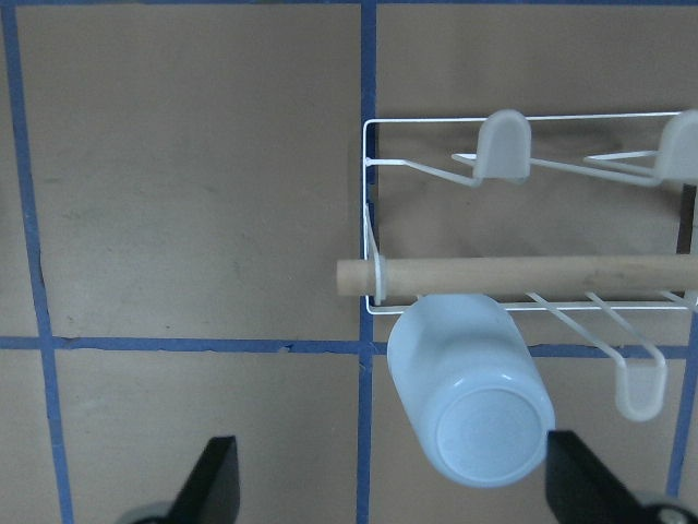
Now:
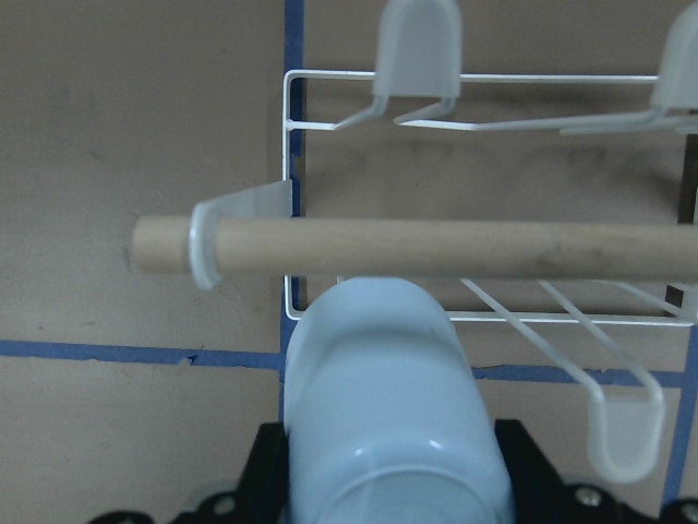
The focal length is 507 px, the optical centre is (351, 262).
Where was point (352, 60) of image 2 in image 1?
[415, 107]
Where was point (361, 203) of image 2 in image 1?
[424, 220]
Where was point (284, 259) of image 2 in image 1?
[428, 285]
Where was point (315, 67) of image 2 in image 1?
[387, 114]
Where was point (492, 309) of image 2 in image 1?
[534, 300]
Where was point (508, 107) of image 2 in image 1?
[541, 139]
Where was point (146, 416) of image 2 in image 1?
[253, 395]
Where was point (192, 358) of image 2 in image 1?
[289, 347]
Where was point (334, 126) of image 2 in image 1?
[403, 161]
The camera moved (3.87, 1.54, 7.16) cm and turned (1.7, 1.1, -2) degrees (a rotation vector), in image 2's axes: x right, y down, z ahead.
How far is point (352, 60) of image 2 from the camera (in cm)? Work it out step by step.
In image 1: (415, 107)
Lens distortion: small
With the camera's turn undone = (415, 107) rotated by (-1.7, -1.1, 2) degrees = (410, 126)
Disparity in y = 126 - 60 = 66 px
Pixels from centre = 126 - 262 = -136 px
Depth = (focal length * move down - pixels from centre * move ahead) / disparity = (507 * 1.54 - (-136) * 7.16) / 66 = (780.78 - (-973.76)) / 66 = 1754.54 / 66 = 26.6 cm
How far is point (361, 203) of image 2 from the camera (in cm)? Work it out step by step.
In image 1: (424, 220)
Lens distortion: small
With the camera's turn undone = (424, 220) rotated by (-1.7, -1.1, 2) degrees = (415, 238)
Disparity in x = 415 - 361 = 54 px
Pixels from centre = 415 - 351 = 64 px
Depth = (focal length * move right - pixels from centre * move ahead) / disparity = (507 * 3.87 - 64 * 7.16) / 54 = (1962.09 - 458.24) / 54 = 1503.85 / 54 = 27.8 cm
